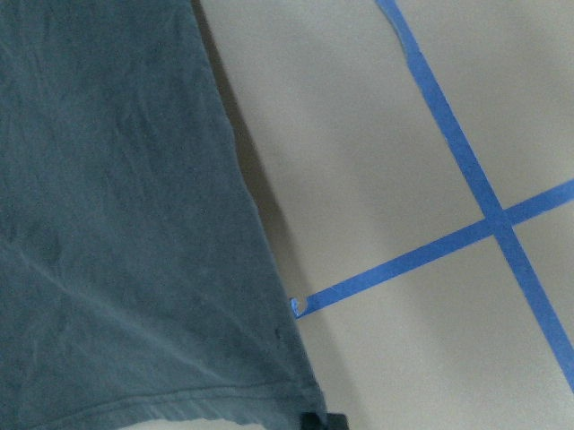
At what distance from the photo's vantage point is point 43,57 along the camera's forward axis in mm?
267

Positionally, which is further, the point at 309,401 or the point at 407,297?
the point at 407,297

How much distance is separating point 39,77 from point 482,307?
1.006 feet

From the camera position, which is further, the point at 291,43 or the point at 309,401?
the point at 291,43

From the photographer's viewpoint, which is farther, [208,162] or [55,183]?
[55,183]

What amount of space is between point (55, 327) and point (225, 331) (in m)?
0.123

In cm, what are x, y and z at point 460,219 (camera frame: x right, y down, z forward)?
(9.6, 0.4, 23.2)

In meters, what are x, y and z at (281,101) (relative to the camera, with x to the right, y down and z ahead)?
(-0.004, -0.068, 0.253)

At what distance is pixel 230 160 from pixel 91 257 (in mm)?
105

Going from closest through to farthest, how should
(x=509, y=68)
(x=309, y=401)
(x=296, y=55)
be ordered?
(x=309, y=401) < (x=509, y=68) < (x=296, y=55)

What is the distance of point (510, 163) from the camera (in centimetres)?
22.4

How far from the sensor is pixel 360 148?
0.243 meters

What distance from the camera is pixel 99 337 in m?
0.258

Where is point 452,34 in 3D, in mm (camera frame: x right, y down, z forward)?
(90, -99, 228)

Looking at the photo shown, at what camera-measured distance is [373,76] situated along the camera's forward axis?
23.9cm

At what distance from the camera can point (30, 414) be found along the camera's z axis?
271 mm

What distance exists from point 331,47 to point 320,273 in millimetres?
135

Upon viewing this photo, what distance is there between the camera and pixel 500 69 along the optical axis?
0.223m

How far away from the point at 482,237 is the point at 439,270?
29mm

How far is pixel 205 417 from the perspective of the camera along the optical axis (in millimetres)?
237

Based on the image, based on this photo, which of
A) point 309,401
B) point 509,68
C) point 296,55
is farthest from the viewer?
point 296,55

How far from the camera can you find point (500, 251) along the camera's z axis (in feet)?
0.747

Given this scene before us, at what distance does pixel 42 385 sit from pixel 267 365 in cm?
16.3
